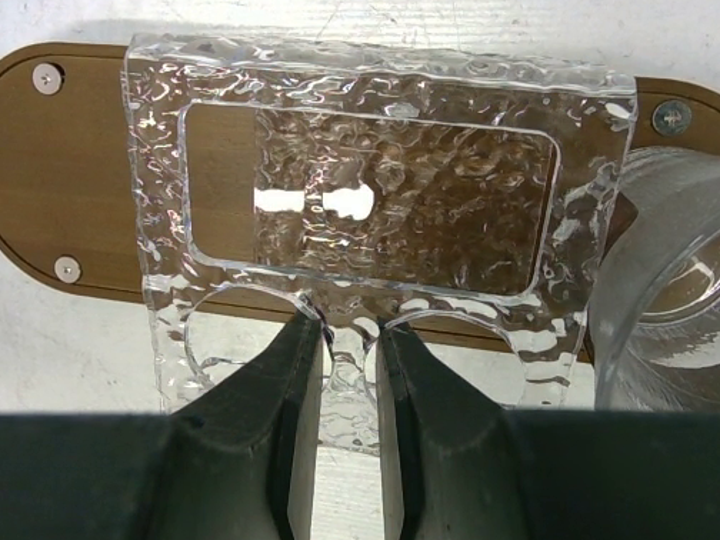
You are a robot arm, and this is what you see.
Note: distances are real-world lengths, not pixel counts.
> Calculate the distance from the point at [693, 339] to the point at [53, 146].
23.9 cm.
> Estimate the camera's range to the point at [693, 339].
17.4 cm.
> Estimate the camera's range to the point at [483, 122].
10.7 cm.
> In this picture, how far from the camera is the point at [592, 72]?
10.6 cm.
